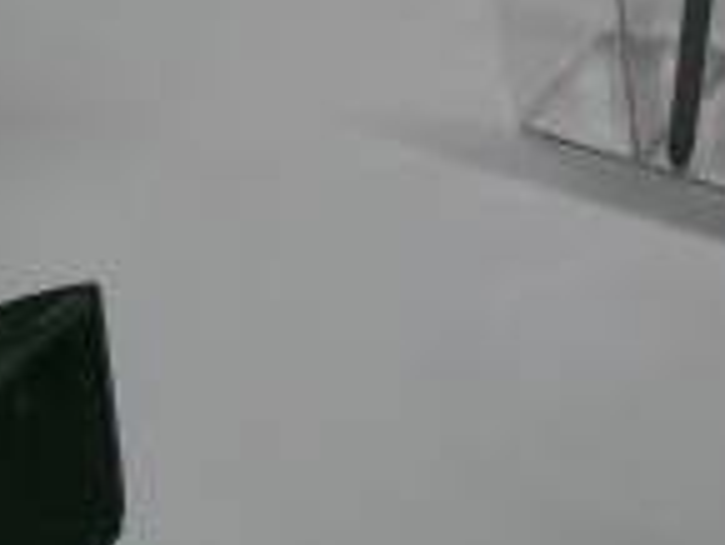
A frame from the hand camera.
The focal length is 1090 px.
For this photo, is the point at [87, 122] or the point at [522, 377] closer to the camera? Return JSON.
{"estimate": "point at [522, 377]"}
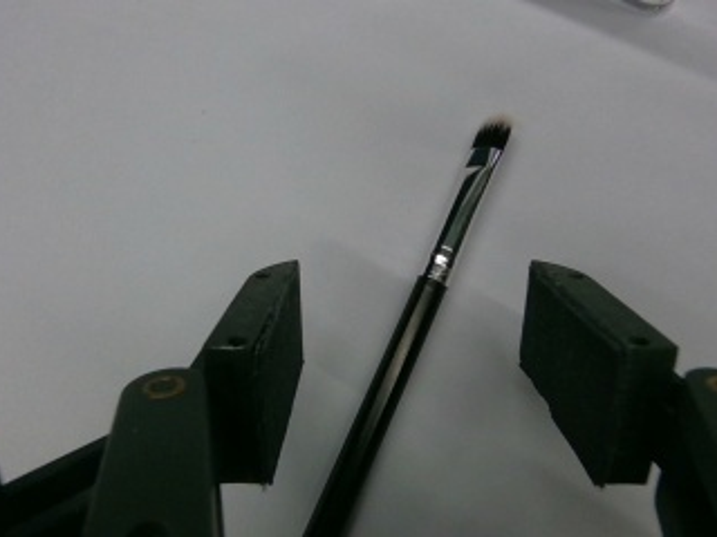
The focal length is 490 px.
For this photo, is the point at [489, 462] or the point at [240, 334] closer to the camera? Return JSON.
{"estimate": "point at [240, 334]"}
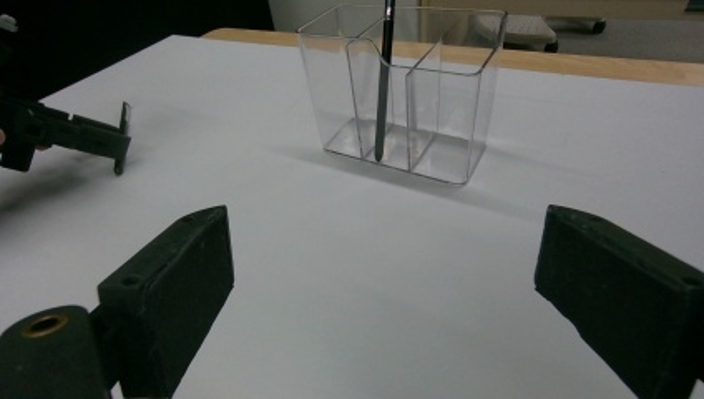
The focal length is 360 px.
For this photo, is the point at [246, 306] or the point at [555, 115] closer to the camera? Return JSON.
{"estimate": "point at [246, 306]"}
